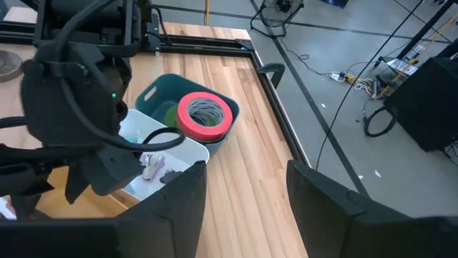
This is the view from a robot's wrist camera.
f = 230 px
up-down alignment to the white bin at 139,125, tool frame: 4.0 inches down
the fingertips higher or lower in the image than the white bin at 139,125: lower
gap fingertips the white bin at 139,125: 16.3 inches
